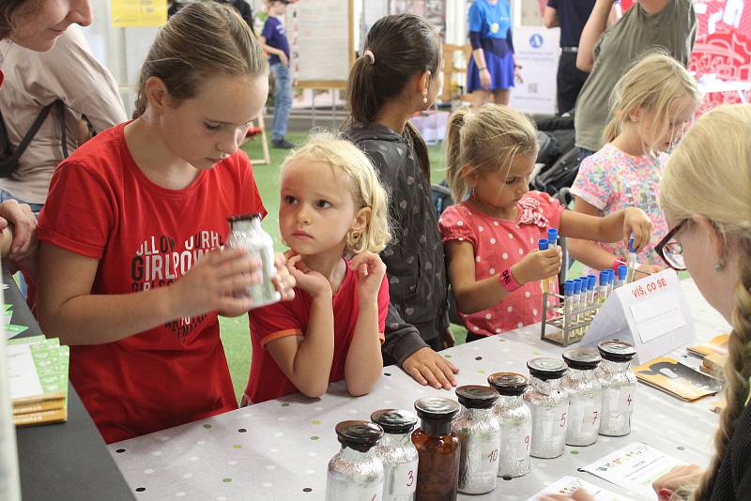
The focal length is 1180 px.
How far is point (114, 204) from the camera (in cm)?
171.9
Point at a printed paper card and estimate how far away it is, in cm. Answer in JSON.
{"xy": [645, 316], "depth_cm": 200.6}
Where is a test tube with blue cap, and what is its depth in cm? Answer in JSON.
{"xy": [541, 248], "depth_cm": 211.3}
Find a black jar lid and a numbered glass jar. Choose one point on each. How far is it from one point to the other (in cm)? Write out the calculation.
Black jar lid: pixel (394, 420), depth ≈ 137.9 cm
Numbered glass jar: pixel (478, 439), depth ≈ 149.7 cm
Difference across the image ≈ 11.5 cm
Depth difference = 149.7 - 137.9 = 11.8 cm
Total distance = √(difference across the image² + depth difference²) = √(11.5² + 11.8²) = 16.5 cm
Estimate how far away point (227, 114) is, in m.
1.685
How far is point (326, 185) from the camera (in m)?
1.869
